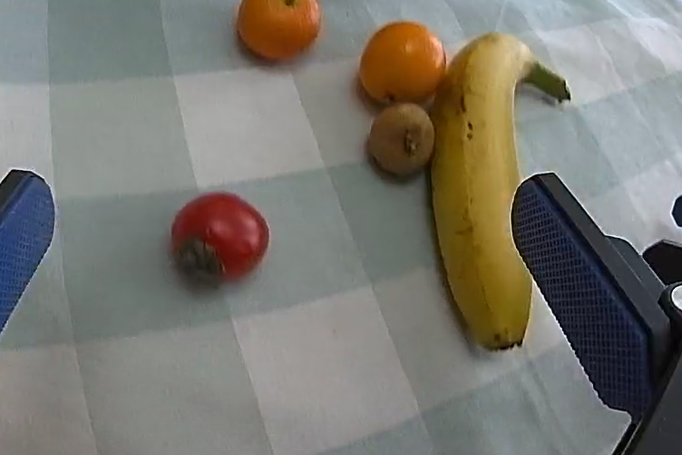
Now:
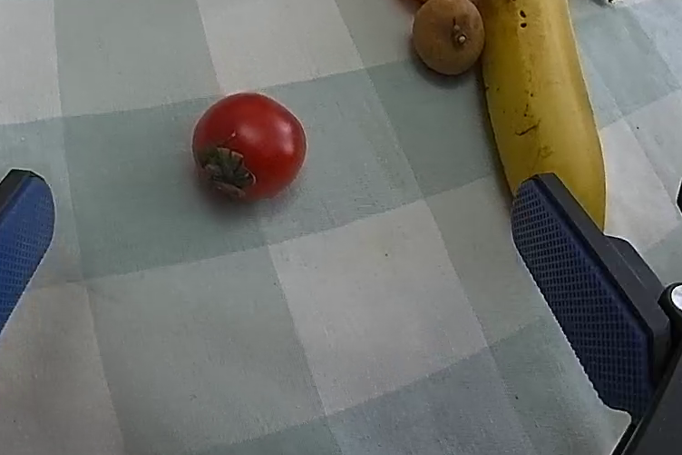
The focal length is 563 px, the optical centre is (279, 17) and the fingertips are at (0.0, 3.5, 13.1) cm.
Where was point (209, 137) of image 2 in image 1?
[186, 231]
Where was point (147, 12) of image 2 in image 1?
[133, 105]
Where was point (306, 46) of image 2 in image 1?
[274, 145]
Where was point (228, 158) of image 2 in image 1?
[202, 250]
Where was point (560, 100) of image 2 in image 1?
[496, 206]
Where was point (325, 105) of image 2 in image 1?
[288, 201]
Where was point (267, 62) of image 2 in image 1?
[239, 158]
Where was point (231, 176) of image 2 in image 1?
[204, 264]
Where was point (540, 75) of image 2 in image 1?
[479, 184]
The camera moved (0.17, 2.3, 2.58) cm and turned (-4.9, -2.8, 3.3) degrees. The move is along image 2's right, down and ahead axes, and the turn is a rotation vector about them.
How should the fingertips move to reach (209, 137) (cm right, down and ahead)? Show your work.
In image 1: (186, 231)
Lens distortion: too large to triangulate
Depth by eye ≈ 15.9 cm
Right of the camera = (x − centre x) × depth ÷ focal length = (209 − 279) × 15.9 ÷ 563 = -2.0 cm
Down from the camera = (y − centre y) × depth ÷ focal length = (137 − 17) × 15.9 ÷ 563 = 3.4 cm
From the fingertips = (right, down, depth) − fingertips = (-2.0, 3.4, 15.9) − (0.0, 3.5, 13.1) = (-2.0, -0.1, 2.8) cm
Between the fingers? no
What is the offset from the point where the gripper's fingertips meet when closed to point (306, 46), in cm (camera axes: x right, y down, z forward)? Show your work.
In image 1: (274, 145)
Lens distortion: small
With the camera's turn undone = (274, 145) rotated by (4.9, 2.8, -3.3) degrees = (307, 95)
Disparity in y = 95 − 46 = 49 px
Pixels from centre = 95 − 17 = 78 px
Depth = (focal length × move down − pixels from centre × move ahead) ÷ disparity = (563 × 2.3 − 78 × 2.58) ÷ 49 = (1294.9 − 201.24) ÷ 49 = 1093.66 ÷ 49 = 22.3 cm
Right of the camera = (x − centre x) × depth ÷ focal length = (306 − 279) × 22.3 ÷ 563 = 1.1 cm
Down from the camera = (y − centre y) × depth ÷ focal length = (46 − 17) × 22.3 ÷ 563 = 1.1 cm
From the fingertips = (right, down, depth) − fingertips = (1.1, 1.1, 22.3) − (0.0, 3.5, 13.1) = (1.1, -2.4, 9.2) cm
Between the fingers? no
